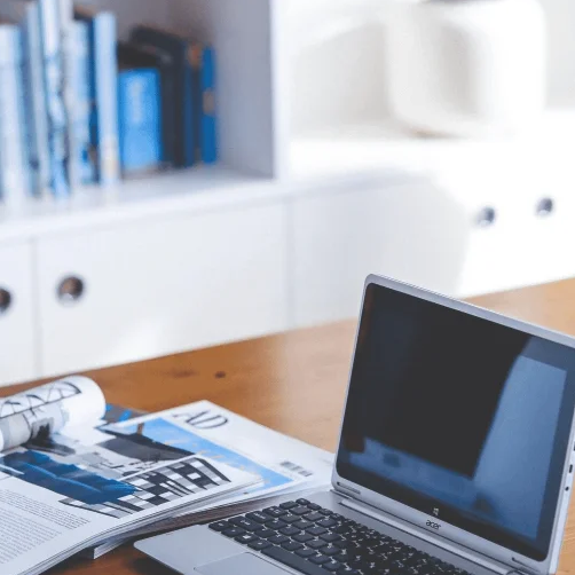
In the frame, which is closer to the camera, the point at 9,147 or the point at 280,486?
the point at 280,486

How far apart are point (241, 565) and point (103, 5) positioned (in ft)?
9.75

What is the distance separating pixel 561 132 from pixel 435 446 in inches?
117

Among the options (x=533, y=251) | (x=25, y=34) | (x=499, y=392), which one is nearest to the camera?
(x=499, y=392)

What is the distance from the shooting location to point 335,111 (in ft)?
16.3

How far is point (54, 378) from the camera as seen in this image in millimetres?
2367

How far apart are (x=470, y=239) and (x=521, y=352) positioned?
9.54ft

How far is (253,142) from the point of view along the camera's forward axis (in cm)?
429

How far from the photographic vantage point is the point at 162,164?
436 centimetres

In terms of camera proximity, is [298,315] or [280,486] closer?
[280,486]

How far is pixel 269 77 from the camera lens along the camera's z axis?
4155mm

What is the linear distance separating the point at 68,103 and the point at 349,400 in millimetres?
2238

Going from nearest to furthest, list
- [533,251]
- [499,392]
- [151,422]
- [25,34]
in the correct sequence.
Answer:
[499,392], [151,422], [25,34], [533,251]

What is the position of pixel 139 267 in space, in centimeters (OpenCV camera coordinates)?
(-27, -4, 400)

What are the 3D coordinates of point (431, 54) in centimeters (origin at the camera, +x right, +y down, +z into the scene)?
(30, -48, 457)

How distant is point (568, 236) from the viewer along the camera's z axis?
15.8 ft

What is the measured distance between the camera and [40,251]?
151 inches

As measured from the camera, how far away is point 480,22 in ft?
14.7

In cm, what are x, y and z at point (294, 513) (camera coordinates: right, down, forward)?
(1, 19, 184)

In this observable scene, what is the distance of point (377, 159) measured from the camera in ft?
14.6

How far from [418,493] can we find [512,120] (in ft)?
9.52

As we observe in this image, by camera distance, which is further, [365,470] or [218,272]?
[218,272]

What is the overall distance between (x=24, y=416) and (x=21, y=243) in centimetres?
175
